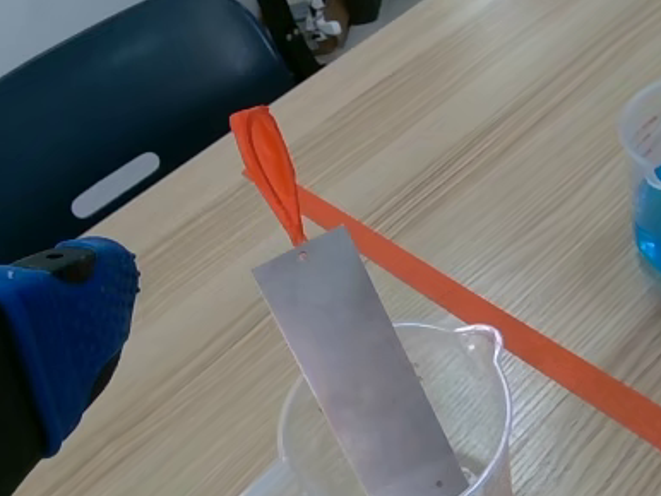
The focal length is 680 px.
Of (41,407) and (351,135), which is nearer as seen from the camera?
(41,407)

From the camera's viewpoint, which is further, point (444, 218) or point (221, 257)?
point (221, 257)

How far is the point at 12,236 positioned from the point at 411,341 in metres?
0.526

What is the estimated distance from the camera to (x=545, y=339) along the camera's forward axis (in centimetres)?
36.6

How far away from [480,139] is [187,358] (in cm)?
26.6

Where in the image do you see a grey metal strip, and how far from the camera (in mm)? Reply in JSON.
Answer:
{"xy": [355, 372], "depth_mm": 289}

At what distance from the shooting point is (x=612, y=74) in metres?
0.520

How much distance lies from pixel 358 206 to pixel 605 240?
17.4 centimetres

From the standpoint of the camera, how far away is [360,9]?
240.5cm

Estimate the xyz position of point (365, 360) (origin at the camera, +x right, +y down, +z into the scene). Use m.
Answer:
(0.015, 0.048, 0.289)

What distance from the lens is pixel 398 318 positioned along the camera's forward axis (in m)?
0.407

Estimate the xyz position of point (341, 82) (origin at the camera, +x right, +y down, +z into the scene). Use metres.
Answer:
(0.010, -0.152, 0.629)

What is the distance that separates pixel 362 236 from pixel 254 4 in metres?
1.760

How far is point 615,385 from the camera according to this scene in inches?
13.17

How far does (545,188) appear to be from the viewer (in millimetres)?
451

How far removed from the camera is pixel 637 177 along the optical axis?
33.3cm

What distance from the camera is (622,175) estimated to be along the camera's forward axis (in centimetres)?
43.9

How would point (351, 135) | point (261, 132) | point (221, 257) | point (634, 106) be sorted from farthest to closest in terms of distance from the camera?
point (351, 135), point (221, 257), point (634, 106), point (261, 132)
